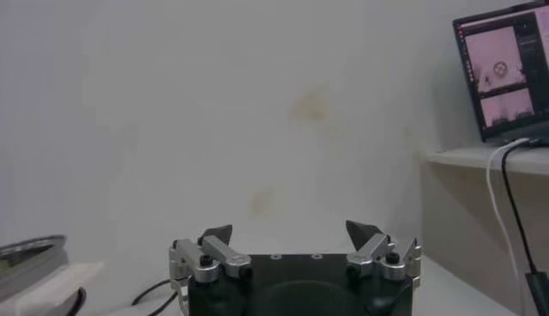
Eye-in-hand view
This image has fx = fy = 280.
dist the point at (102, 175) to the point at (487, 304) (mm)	686
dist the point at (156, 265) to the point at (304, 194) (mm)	353
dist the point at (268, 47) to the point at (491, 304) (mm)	566
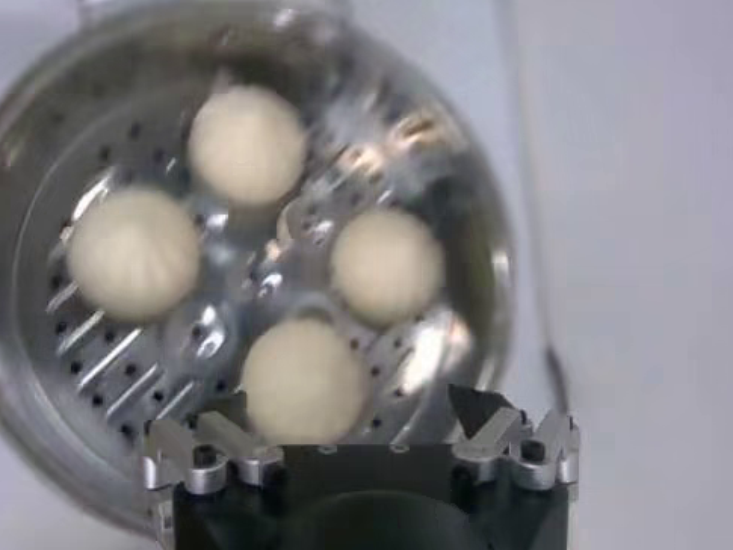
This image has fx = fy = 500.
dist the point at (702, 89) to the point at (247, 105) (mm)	705
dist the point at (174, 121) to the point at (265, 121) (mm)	72
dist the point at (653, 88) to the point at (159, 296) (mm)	714
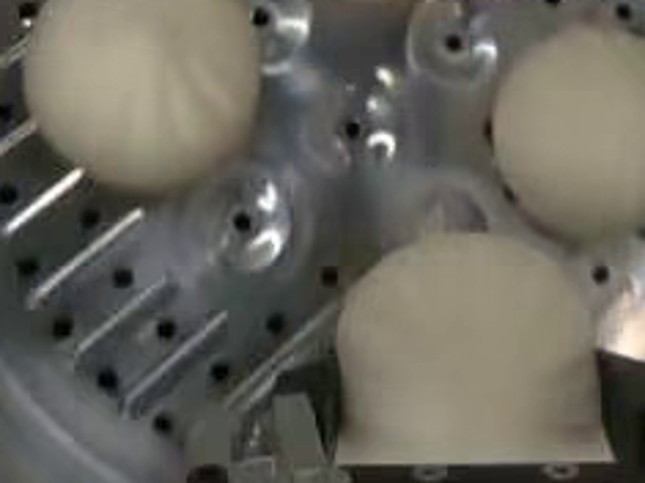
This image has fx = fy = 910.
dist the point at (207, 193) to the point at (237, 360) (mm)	58
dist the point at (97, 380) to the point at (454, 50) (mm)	169
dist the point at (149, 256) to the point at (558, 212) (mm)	141
